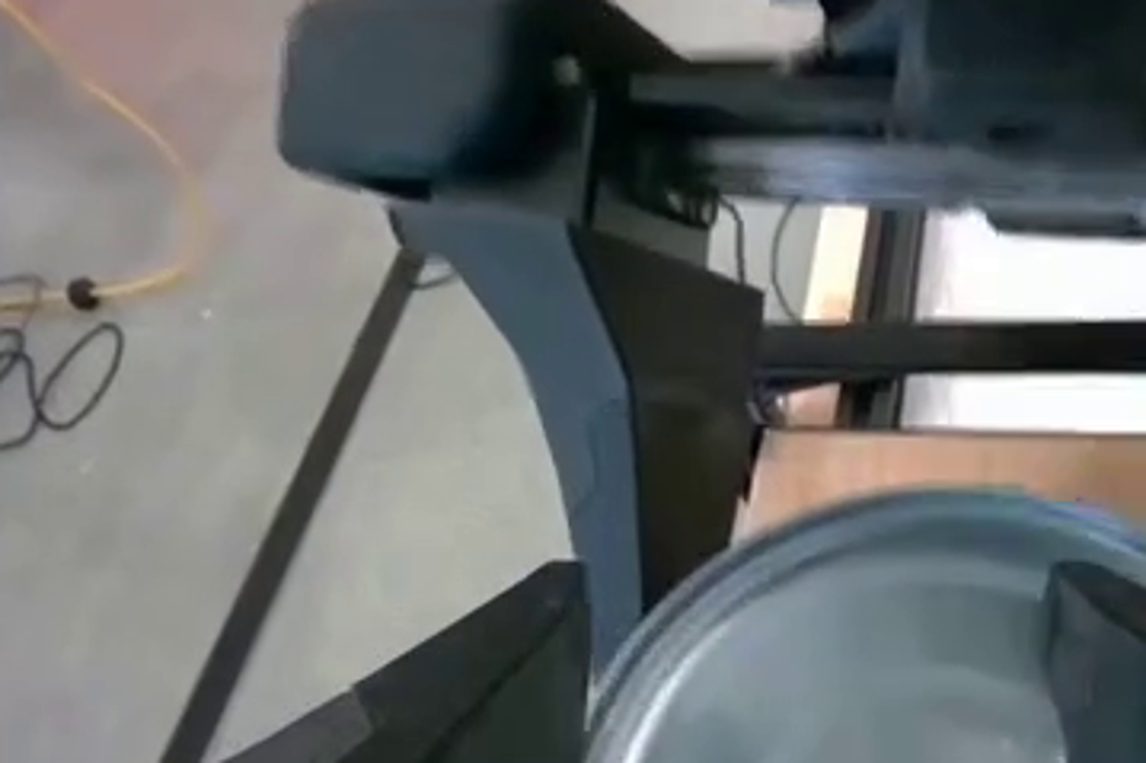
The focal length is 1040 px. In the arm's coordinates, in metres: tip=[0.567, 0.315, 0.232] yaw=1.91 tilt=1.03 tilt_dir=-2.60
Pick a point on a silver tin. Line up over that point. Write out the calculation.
Silver tin: pixel (978, 732)
Spot straight below the gripper: (841, 635)
Offset right in the picture ≈ 0.012 m
Offset up in the picture ≈ -0.011 m
Picture right, in the arm's axes = (cos(yaw), sin(yaw)) = (cos(1.91), sin(1.91)) = (-0.333, 0.943)
Picture up, in the arm's axes = (-sin(yaw), cos(yaw)) = (-0.943, -0.333)
Move = offset right × picture right + offset up × picture up = 0.012 × (-0.333, 0.943) + (-0.011) × (-0.943, -0.333) = (0.006, 0.015) m
New position = tip + move = (0.567, 0.315) + (0.006, 0.015) = (0.573, 0.330) m
Length of the move = √(0.006² + 0.015²) = 0.016 m
Lined up before the move (within 0.02 m)? 0.016 < 0.02, so yes
